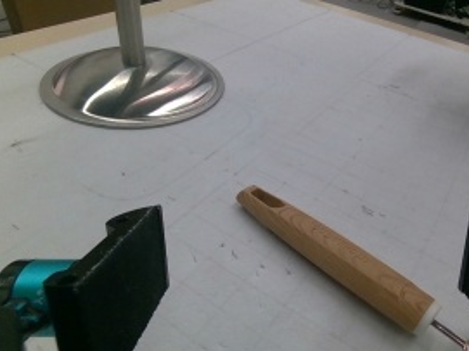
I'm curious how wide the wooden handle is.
20 millimetres.
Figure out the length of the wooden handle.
119 millimetres.
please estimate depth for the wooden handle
185 millimetres.
